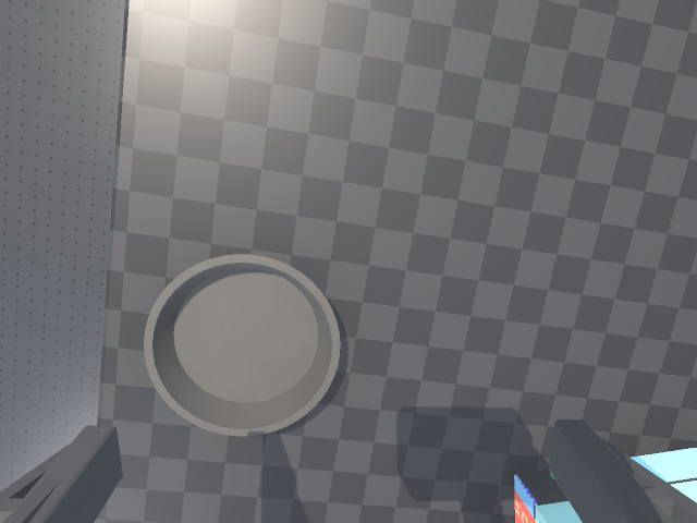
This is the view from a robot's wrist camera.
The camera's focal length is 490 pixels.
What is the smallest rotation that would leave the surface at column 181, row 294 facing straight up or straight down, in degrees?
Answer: 66
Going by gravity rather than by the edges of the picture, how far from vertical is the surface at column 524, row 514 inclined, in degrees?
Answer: 0
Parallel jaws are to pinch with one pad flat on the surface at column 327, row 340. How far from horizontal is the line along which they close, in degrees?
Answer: 23
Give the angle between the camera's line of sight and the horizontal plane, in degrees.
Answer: 77
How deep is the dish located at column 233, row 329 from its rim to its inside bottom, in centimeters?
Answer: 1.2
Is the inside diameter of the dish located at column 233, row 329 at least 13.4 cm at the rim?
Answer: no
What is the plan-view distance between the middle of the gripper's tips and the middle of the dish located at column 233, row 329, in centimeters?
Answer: 3.0
